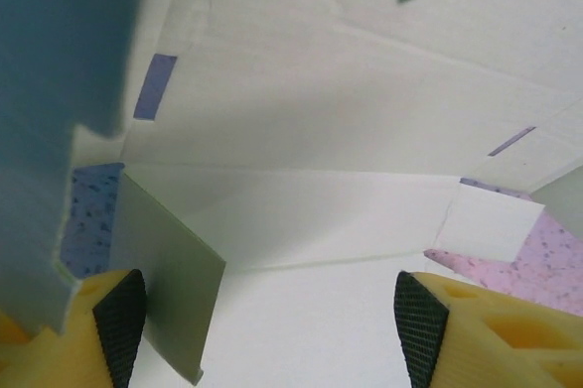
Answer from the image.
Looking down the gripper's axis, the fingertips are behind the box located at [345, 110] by 4.5 centimeters.
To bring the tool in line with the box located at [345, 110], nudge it right.
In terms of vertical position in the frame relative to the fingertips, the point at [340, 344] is further down.
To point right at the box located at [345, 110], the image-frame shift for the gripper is up.
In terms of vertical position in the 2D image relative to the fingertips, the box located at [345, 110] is further up.
